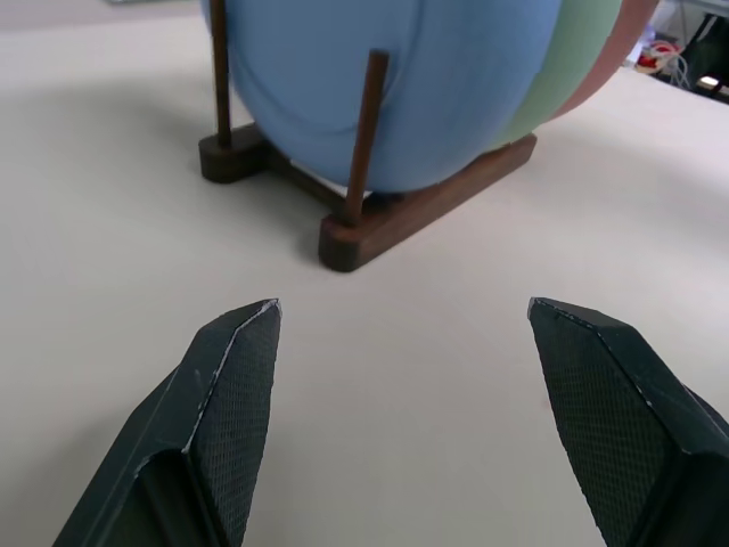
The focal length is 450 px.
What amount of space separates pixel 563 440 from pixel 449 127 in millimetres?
120

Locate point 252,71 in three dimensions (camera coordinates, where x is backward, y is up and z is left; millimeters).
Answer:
(-203, 93, 52)

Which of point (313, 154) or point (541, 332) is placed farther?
point (313, 154)

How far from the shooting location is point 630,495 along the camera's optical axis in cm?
6.6

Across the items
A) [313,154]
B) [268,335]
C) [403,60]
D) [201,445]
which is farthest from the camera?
[313,154]

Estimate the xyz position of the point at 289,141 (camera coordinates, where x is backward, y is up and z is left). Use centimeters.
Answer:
(-21.3, 6.4, 3.7)

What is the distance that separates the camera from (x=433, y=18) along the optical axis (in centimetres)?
14.2

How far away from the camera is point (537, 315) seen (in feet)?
0.328

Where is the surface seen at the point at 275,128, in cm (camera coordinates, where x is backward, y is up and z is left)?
(-21.4, 7.0, 4.4)

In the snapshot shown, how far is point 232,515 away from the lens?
0.223ft

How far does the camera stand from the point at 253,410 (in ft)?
0.263

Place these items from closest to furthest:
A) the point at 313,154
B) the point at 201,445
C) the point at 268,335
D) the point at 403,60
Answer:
the point at 201,445
the point at 268,335
the point at 403,60
the point at 313,154

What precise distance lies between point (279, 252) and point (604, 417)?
0.162m

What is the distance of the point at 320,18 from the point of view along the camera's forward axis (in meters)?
0.167

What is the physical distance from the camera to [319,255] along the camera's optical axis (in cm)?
20.9

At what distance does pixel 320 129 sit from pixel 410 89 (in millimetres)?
51

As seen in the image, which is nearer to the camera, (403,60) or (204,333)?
(204,333)

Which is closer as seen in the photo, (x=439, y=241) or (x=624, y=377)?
(x=624, y=377)

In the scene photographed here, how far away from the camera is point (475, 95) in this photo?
6.21 inches

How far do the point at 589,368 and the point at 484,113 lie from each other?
4.60 inches

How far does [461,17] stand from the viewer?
140mm

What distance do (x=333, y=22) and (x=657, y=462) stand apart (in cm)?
16.6

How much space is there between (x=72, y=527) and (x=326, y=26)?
16.9 centimetres
